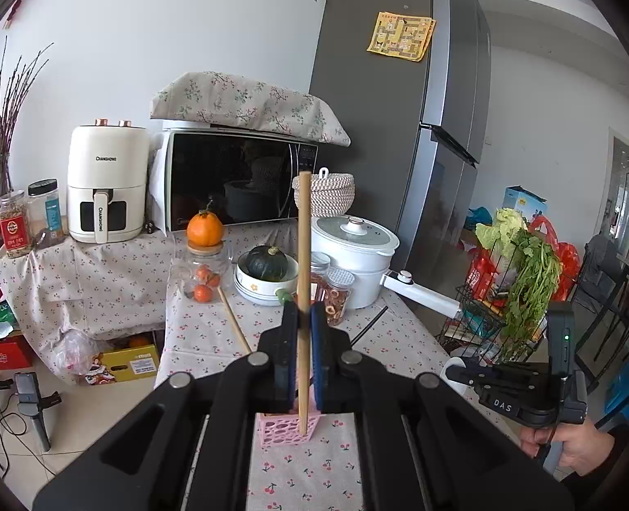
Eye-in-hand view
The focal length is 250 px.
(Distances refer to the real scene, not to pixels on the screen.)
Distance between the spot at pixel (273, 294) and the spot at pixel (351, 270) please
17.6 centimetres
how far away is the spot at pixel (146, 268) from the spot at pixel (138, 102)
54.3 centimetres
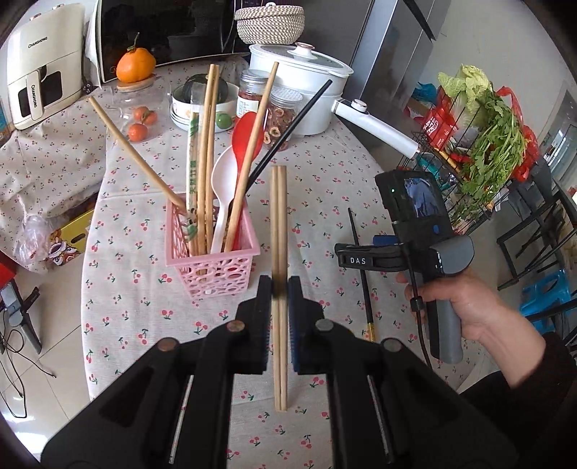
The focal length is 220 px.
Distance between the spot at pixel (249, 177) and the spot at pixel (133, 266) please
19.1 centimetres
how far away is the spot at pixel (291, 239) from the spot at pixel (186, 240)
14.8 centimetres
